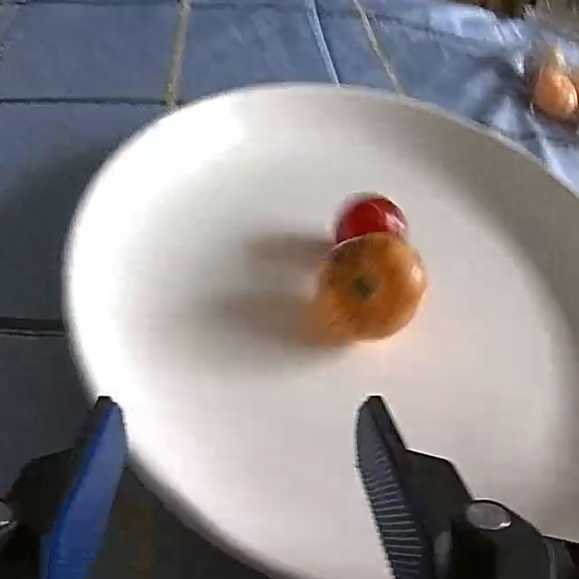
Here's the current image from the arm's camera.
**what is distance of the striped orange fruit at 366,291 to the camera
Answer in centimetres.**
18.5

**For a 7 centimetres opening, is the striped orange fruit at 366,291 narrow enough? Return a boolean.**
true

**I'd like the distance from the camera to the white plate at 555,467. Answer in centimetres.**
17.6

